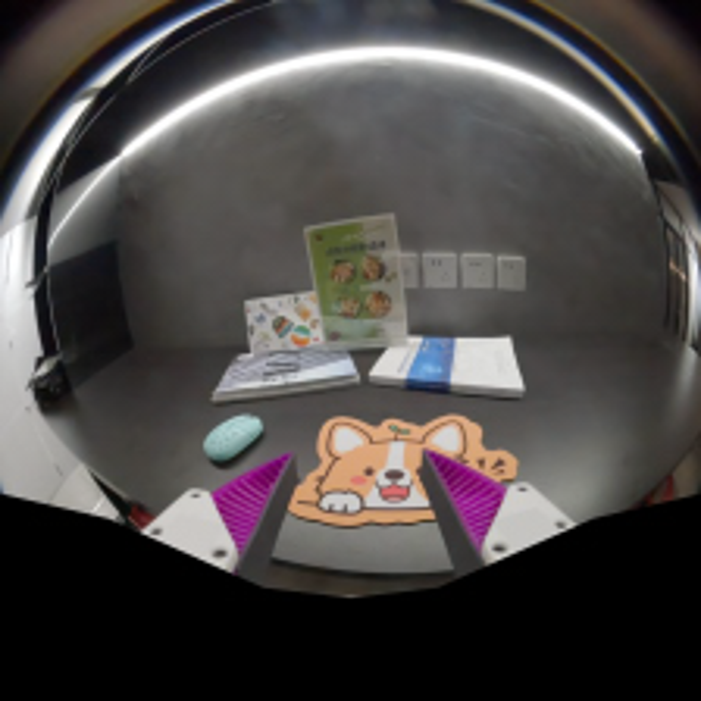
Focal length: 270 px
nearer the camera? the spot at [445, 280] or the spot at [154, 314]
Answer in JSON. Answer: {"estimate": "spot at [445, 280]"}
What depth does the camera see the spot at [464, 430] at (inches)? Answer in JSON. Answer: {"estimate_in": 14.3}
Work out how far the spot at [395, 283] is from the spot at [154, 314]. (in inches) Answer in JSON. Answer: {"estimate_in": 34.7}
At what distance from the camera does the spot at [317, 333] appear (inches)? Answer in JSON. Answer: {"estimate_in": 28.7}
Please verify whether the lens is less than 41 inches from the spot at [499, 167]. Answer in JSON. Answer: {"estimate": true}
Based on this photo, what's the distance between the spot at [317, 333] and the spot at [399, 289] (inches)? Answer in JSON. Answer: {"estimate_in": 9.8}
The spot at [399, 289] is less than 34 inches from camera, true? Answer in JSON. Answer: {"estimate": true}
